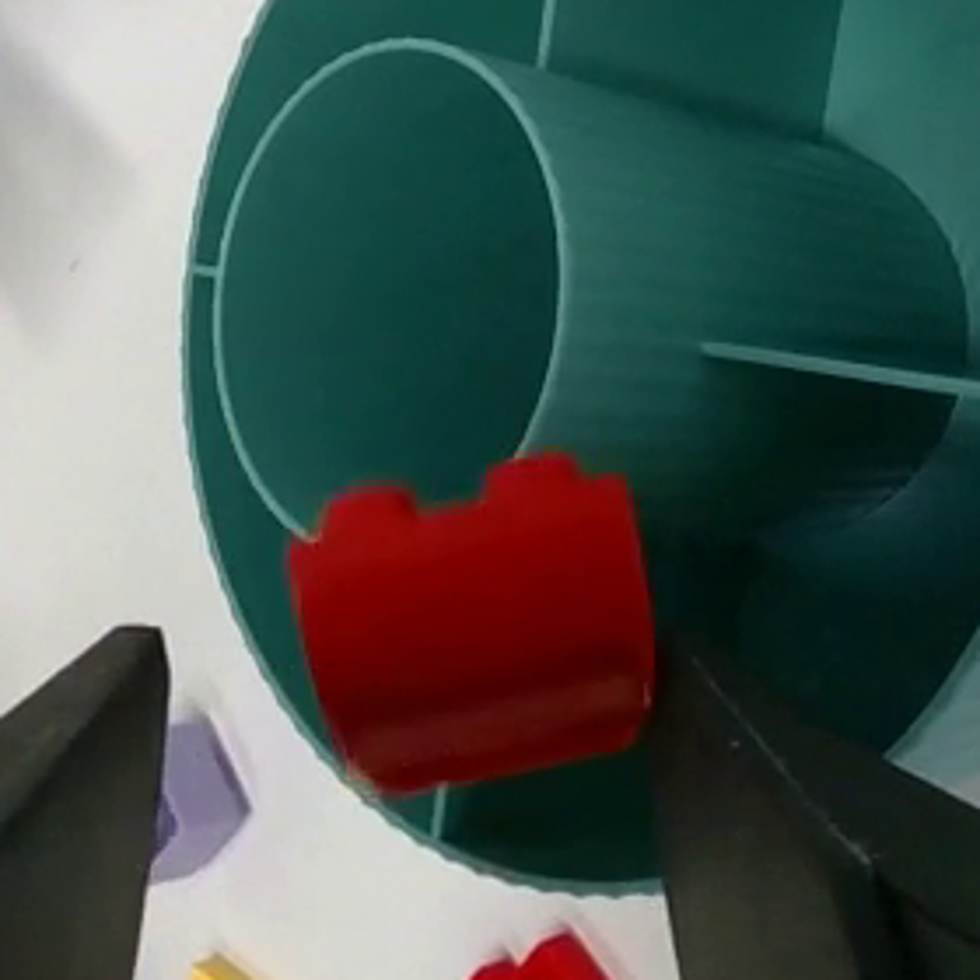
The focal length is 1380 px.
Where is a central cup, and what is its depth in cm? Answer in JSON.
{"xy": [484, 260], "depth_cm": 20.9}
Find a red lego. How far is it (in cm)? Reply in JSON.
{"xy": [477, 635], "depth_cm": 12.8}
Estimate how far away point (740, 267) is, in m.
0.164
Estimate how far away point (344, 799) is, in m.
0.347
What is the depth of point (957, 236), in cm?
21.1
